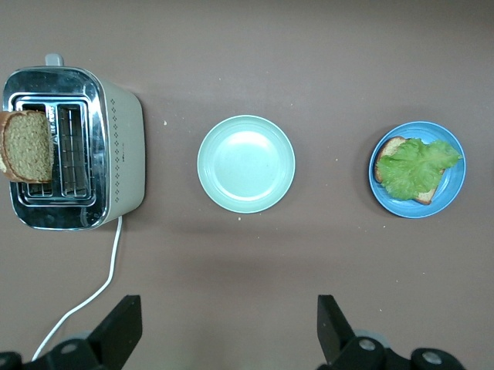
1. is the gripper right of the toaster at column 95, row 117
yep
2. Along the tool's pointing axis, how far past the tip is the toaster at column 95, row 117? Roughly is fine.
29 cm
